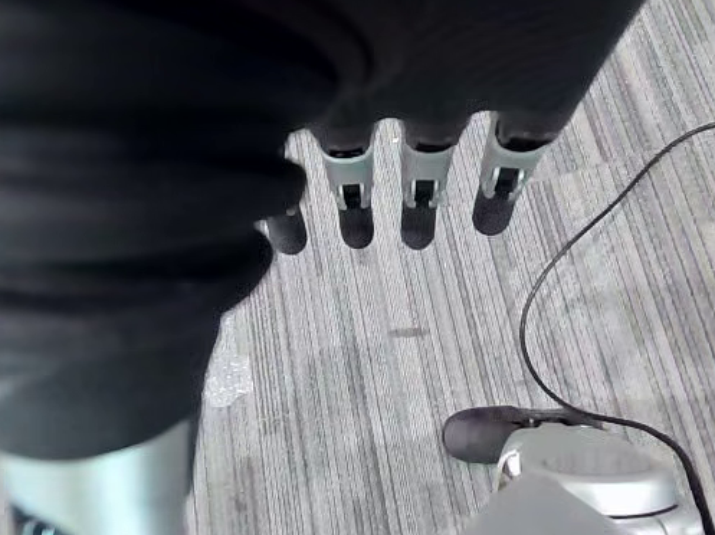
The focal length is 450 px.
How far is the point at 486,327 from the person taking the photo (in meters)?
0.612

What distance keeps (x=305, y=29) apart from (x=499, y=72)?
0.038 meters

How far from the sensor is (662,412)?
1.845ft

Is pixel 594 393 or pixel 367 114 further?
pixel 594 393

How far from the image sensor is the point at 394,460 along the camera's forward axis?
60.0cm

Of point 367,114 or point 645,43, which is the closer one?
point 367,114

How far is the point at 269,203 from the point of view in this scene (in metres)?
0.066

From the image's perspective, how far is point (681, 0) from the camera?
67.9 centimetres

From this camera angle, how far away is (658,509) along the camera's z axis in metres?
0.298

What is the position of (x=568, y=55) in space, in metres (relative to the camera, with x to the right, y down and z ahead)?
(0.034, -0.034, 0.074)

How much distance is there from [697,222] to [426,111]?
26.56 inches

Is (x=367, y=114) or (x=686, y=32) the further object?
(x=686, y=32)

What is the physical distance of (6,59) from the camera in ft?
0.139

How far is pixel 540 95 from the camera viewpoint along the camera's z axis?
0.281 feet

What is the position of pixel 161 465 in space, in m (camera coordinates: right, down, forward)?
(-0.052, 0.052, 0.118)

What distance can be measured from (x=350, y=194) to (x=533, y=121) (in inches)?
2.88

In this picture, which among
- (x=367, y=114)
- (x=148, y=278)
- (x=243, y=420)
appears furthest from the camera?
(x=243, y=420)

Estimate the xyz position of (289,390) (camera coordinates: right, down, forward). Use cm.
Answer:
(-9.8, 17.9, 65.2)

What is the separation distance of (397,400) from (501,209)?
488 mm

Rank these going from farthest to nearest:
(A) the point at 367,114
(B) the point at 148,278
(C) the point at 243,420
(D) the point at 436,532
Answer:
(C) the point at 243,420 → (D) the point at 436,532 → (A) the point at 367,114 → (B) the point at 148,278

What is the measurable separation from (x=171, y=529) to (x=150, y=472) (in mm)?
32

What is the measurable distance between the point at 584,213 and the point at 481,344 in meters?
0.232

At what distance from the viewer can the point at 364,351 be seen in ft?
2.093
